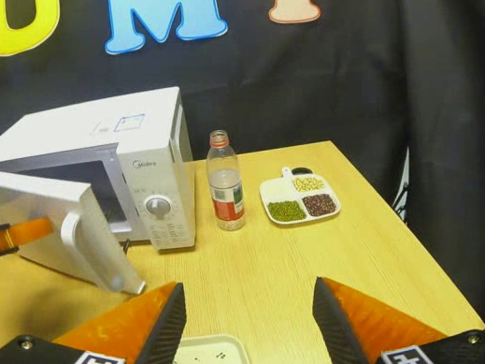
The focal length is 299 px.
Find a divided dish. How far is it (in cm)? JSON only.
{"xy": [298, 197], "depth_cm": 61.1}
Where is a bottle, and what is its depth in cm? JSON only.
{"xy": [225, 182], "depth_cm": 51.0}
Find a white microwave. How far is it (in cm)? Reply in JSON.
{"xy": [111, 141], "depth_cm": 42.9}
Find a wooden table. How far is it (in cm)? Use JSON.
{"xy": [298, 269], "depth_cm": 46.8}
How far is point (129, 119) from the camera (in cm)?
50.6
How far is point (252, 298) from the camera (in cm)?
42.4
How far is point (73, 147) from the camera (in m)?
0.422
